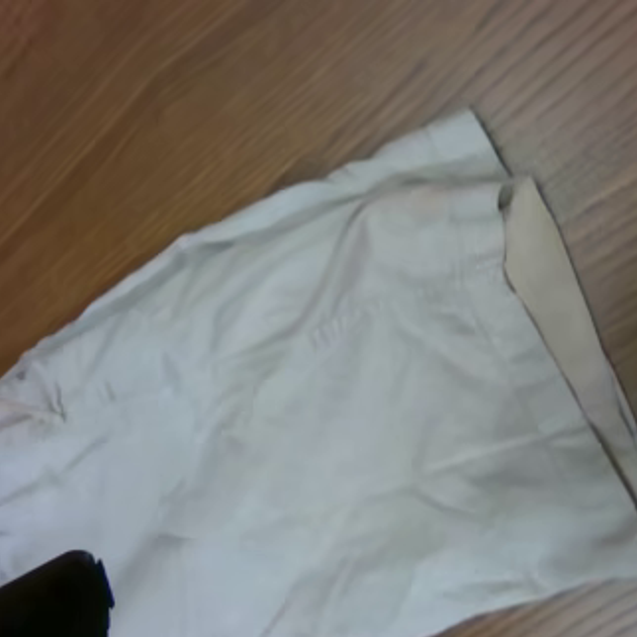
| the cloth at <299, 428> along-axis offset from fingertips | 27 centimeters |
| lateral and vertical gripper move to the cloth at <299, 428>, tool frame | 7 centimeters left, 14 centimeters down |
